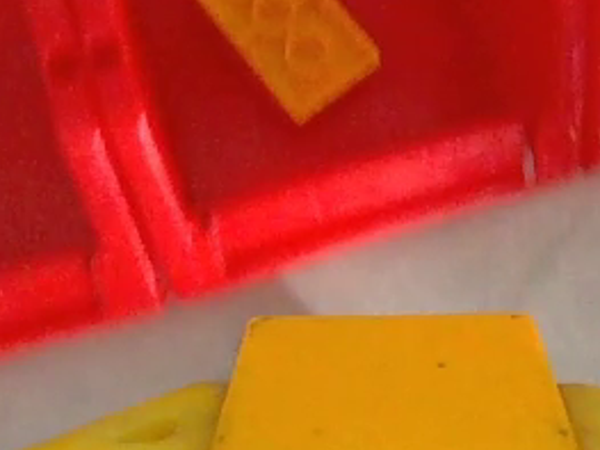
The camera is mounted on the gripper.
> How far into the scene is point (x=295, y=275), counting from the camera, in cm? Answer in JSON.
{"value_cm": 28}
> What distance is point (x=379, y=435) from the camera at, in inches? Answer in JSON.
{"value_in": 3}
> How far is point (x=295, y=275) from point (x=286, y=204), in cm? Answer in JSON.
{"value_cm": 5}
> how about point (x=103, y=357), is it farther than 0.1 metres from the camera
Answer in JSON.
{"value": true}
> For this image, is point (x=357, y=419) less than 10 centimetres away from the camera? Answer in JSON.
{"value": true}
